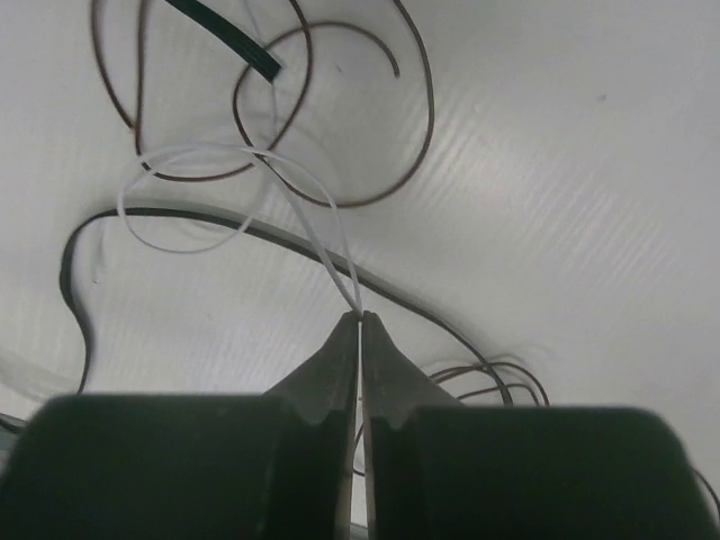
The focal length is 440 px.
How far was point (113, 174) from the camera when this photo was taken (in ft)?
0.580

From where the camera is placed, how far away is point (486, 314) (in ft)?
0.680

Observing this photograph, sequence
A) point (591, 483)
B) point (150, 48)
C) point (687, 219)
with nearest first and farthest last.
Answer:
1. point (591, 483)
2. point (150, 48)
3. point (687, 219)

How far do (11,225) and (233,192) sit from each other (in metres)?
0.096

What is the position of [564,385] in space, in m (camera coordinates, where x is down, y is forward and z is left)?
(0.058, 0.226, -0.105)

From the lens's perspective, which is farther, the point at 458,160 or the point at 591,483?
the point at 458,160

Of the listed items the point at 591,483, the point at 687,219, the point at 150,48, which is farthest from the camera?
the point at 687,219

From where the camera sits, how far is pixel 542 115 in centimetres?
17.3

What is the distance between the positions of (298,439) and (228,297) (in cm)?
16.8

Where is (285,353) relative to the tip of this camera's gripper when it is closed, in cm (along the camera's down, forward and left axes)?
(2.2, 6.5, 3.6)

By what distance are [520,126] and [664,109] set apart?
0.058m

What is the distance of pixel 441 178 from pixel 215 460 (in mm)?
164

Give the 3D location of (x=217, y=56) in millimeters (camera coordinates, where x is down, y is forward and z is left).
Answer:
(-80, 161, 53)

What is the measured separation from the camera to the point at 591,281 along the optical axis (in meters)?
0.202

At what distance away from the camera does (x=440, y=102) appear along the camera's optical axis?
0.170 m

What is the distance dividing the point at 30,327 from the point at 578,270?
0.842 ft

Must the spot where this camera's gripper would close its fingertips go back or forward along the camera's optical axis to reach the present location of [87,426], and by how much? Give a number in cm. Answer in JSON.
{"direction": "back", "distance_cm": 11.7}

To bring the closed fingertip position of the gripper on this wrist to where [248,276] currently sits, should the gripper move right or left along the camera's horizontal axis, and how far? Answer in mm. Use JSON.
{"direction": "left", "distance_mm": 50}

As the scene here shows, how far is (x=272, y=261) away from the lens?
19.4cm

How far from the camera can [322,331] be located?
8.26 inches

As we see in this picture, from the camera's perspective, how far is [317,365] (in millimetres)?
99

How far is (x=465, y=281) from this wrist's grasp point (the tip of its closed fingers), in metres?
0.071

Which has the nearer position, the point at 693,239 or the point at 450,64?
the point at 450,64

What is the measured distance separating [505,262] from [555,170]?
0.144 feet

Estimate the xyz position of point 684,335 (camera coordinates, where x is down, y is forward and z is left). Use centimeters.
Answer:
(3.2, 21.7, -16.1)

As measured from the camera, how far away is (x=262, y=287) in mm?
199
